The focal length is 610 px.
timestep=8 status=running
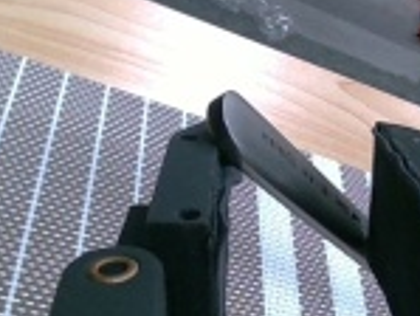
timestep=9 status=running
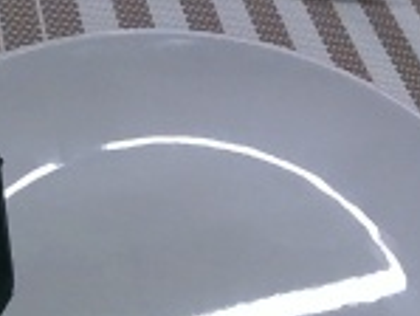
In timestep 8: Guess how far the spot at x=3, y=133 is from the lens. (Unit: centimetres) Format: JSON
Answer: {"answer_cm": 16.3}
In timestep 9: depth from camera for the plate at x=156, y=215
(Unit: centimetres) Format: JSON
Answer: {"answer_cm": 15.9}
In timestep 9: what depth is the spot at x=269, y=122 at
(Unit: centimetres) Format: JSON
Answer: {"answer_cm": 17.4}
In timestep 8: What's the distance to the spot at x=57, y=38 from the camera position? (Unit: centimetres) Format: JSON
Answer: {"answer_cm": 19.6}
